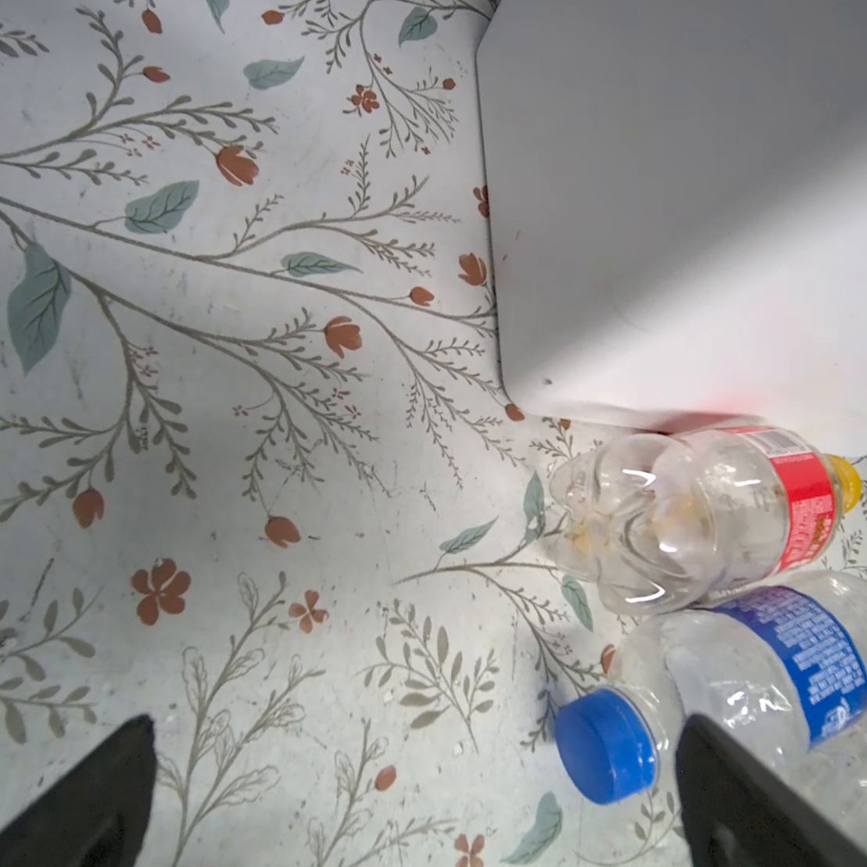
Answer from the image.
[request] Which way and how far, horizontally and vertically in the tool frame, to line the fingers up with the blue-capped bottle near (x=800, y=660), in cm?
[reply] right by 14.0 and down by 6.0
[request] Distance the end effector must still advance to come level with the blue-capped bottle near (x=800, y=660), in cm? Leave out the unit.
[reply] 7.3
